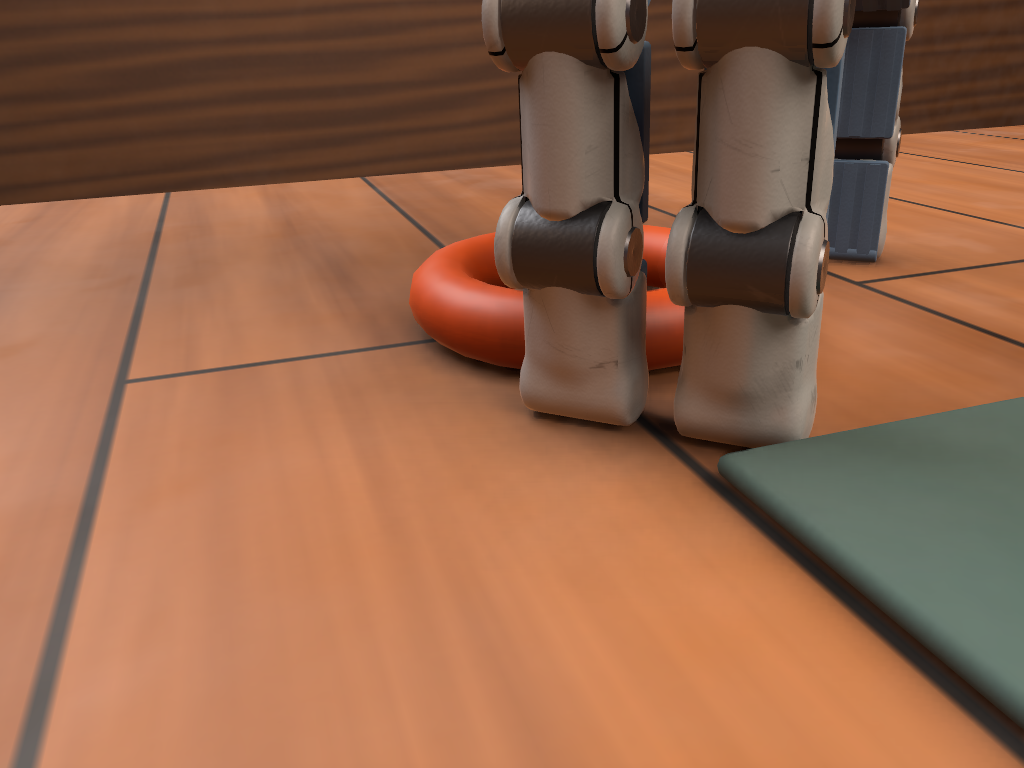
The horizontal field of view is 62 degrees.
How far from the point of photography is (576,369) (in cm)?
14.3

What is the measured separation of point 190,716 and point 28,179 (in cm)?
182.5

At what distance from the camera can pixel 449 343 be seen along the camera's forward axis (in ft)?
0.587

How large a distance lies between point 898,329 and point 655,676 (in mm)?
130

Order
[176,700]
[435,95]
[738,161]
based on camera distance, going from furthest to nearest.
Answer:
1. [435,95]
2. [738,161]
3. [176,700]

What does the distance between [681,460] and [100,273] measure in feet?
0.660

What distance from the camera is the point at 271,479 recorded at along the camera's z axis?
13.5cm

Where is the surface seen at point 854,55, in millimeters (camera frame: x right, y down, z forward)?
(91, -87, 228)

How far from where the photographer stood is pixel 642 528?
0.390ft

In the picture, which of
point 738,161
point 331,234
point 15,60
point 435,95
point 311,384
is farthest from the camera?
point 435,95

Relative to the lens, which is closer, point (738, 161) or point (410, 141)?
point (738, 161)

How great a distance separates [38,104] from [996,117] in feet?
7.481

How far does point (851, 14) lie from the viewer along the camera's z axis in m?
0.109

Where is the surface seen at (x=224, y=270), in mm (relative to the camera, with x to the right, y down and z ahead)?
(-87, -34, 260)

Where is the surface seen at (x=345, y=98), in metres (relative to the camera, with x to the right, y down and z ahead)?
(-0.340, -0.583, 1.756)

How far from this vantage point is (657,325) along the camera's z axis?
164 millimetres

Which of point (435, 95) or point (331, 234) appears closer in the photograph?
point (331, 234)

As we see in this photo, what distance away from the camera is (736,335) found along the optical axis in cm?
12.6

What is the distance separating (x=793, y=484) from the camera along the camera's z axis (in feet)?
0.390

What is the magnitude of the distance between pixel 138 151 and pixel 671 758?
182.0 centimetres

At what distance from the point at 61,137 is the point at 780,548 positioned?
181.5 centimetres

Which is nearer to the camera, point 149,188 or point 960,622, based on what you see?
point 960,622

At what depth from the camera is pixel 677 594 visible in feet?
0.344
